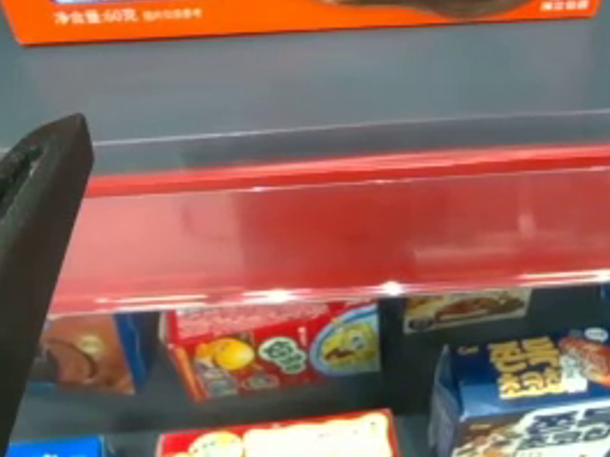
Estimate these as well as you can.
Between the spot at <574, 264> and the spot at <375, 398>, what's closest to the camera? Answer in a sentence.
That's the spot at <574, 264>.
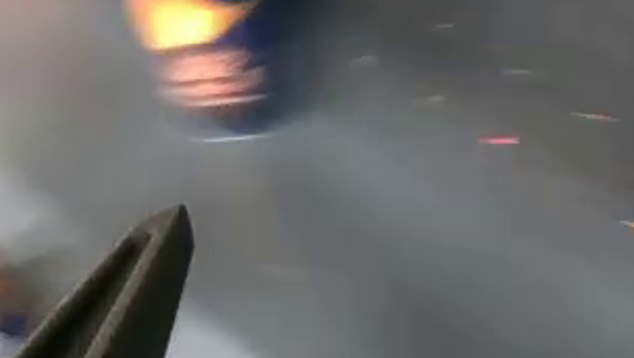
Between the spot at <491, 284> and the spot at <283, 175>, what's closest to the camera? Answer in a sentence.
That's the spot at <491, 284>.
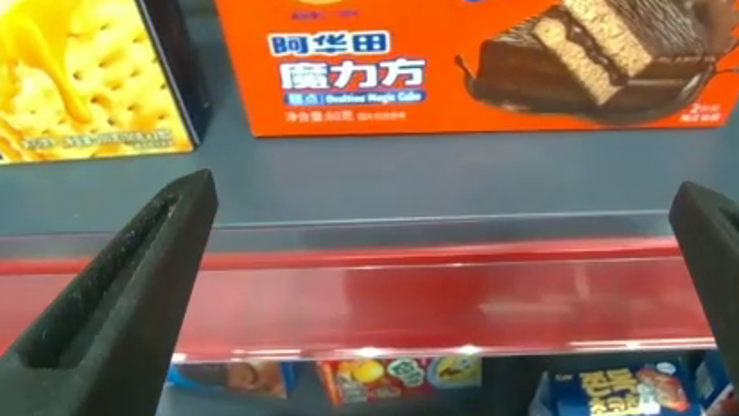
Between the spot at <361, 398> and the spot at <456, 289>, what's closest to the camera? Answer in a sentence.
That's the spot at <456, 289>.
